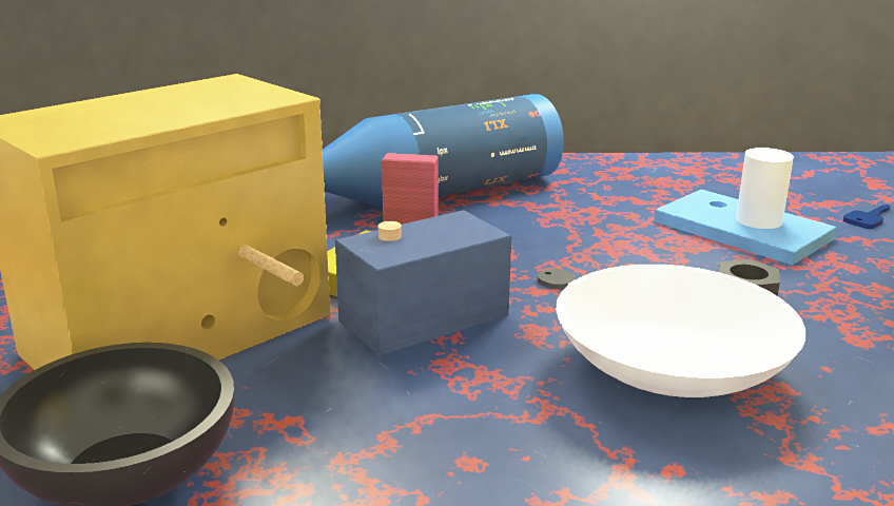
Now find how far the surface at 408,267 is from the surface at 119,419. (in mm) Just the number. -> 147
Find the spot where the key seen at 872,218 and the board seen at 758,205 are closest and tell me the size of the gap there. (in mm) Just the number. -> 34
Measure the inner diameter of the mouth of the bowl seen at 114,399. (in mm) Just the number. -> 80
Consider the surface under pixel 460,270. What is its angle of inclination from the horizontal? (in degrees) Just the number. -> 90
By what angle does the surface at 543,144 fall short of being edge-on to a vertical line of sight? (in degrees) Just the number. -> 6
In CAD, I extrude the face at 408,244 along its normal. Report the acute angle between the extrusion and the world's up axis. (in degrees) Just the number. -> 0
